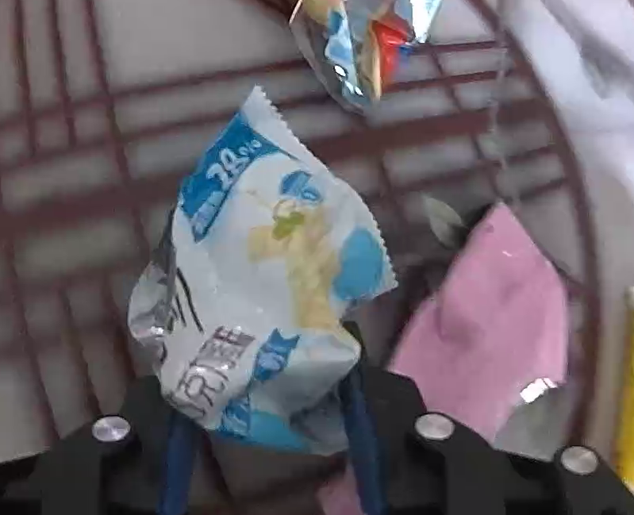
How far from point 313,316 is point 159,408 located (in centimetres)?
3.5

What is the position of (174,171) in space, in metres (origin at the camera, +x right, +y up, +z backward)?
(-0.046, 0.028, -0.151)

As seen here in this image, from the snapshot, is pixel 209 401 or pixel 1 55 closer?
pixel 209 401

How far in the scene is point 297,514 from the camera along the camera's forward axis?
140 mm

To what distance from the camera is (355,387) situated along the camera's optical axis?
3.79 inches

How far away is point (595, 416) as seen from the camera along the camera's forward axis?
0.186 metres

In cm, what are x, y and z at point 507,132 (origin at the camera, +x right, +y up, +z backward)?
(8.6, 5.4, -20.2)

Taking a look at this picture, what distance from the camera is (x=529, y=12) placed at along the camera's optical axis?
0.233 metres

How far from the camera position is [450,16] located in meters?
0.209

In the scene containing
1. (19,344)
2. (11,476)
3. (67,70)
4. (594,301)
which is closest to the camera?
(11,476)

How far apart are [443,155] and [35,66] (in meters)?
0.158

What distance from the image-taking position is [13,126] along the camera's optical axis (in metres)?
0.136

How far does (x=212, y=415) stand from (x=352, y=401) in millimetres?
27

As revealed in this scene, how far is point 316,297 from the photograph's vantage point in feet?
0.326

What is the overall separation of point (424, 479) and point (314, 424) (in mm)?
33

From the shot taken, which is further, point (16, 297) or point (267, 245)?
point (16, 297)

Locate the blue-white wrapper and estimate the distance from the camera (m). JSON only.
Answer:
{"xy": [259, 286], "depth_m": 0.096}

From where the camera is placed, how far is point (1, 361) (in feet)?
0.398
